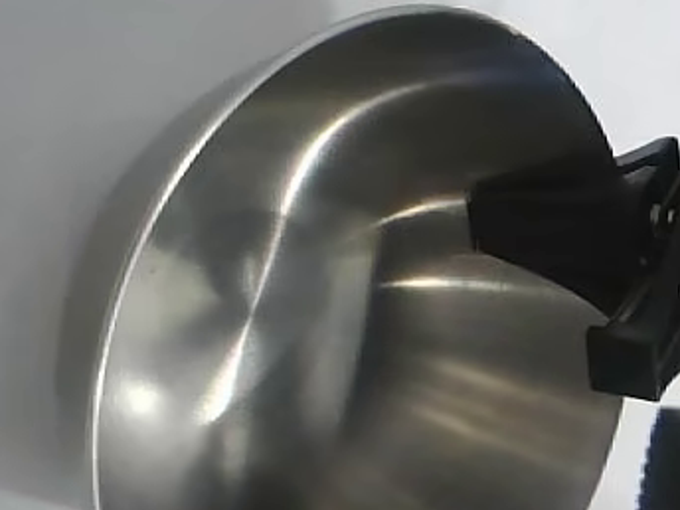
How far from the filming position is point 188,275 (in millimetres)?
361

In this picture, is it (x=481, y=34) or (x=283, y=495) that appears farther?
(x=283, y=495)

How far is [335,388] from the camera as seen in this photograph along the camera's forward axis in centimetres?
38.7

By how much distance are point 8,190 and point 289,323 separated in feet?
0.372

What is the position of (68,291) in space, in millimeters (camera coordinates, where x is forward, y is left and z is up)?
(333, 89, -12)

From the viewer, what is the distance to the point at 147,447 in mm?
352

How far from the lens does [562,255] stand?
33.5 cm

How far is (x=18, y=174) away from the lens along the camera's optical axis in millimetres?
320

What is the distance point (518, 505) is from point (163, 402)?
0.418ft

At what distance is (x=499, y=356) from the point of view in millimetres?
371

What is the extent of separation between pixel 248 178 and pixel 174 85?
1.64 inches

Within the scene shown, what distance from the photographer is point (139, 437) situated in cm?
35.1

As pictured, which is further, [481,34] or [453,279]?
[453,279]

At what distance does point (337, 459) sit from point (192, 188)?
113 millimetres

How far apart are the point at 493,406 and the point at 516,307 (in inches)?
1.43

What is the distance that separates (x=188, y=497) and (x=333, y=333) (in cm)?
8.1

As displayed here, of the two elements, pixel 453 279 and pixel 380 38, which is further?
pixel 453 279

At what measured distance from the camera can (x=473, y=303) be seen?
37.5 centimetres

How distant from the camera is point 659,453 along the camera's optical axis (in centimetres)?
12.0

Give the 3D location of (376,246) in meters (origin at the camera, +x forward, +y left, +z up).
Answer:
(0.382, -0.014, 0.003)

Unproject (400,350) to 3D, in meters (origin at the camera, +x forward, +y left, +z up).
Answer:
(0.389, -0.023, -0.036)
